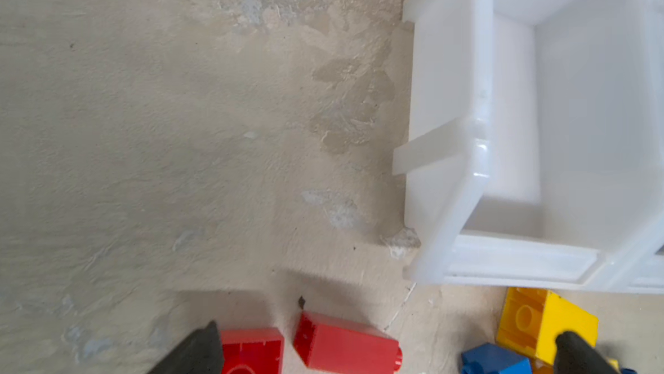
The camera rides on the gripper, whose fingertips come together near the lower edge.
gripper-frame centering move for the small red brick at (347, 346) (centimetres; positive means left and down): 1.6, 5.4
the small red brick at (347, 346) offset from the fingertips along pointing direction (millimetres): 42
